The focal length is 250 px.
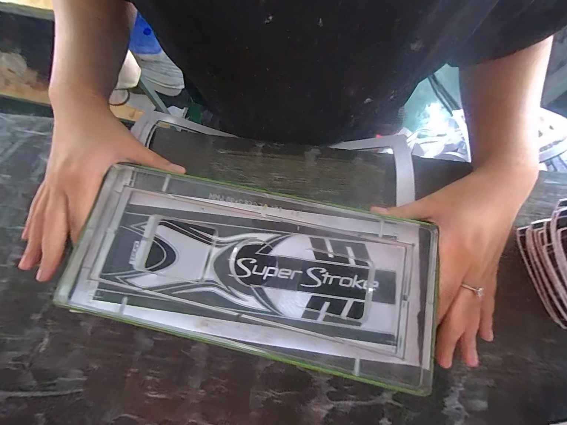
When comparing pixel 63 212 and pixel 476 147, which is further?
pixel 476 147

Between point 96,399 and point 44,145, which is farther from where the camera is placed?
point 44,145

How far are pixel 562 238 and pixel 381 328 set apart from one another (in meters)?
0.16

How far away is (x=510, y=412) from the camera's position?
0.668 feet

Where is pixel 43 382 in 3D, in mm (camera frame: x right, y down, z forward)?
(-208, 147, 213)

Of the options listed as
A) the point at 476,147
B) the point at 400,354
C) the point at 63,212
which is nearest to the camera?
the point at 400,354

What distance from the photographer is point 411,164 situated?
0.26 metres

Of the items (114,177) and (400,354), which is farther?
(114,177)

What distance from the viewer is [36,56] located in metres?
1.30

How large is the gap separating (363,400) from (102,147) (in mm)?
325

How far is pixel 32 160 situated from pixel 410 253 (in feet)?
1.31

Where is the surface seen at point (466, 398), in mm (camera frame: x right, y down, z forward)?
(155, 157, 208)

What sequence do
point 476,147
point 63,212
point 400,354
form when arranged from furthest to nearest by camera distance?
point 476,147, point 63,212, point 400,354

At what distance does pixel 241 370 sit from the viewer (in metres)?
0.21

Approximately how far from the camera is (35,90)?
1.34 m

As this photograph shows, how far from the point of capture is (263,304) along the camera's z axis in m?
0.22

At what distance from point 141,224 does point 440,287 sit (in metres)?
0.27

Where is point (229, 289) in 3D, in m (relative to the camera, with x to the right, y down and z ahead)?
(-0.050, 0.070, 0.226)

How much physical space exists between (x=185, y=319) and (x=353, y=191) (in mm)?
198

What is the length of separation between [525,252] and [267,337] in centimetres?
25.5

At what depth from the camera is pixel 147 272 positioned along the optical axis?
0.23 metres

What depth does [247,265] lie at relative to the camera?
0.772 feet

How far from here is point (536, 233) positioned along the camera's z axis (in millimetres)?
219
